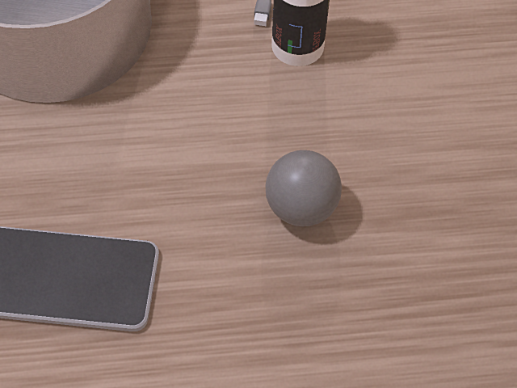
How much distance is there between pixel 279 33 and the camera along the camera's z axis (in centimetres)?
81.0

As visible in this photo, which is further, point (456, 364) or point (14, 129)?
point (14, 129)

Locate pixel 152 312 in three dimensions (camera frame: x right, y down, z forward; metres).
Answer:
(-0.076, 0.085, 0.717)

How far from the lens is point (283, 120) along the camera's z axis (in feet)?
2.641

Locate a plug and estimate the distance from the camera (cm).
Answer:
[262, 12], 85.0 cm

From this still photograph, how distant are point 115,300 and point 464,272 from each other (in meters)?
0.257

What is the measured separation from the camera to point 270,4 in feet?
2.802

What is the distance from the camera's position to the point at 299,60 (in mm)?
827

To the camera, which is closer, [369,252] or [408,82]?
[369,252]

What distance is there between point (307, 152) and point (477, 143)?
155mm

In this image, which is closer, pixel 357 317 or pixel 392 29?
pixel 357 317

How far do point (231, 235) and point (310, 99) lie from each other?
14.2cm

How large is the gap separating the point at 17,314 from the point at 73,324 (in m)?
0.041

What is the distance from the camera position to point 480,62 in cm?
83.9

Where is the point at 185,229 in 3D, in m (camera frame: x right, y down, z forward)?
(-0.055, 0.027, 0.752)

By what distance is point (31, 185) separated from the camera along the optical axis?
2.525ft

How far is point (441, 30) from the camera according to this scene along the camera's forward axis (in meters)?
0.856

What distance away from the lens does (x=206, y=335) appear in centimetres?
70.8
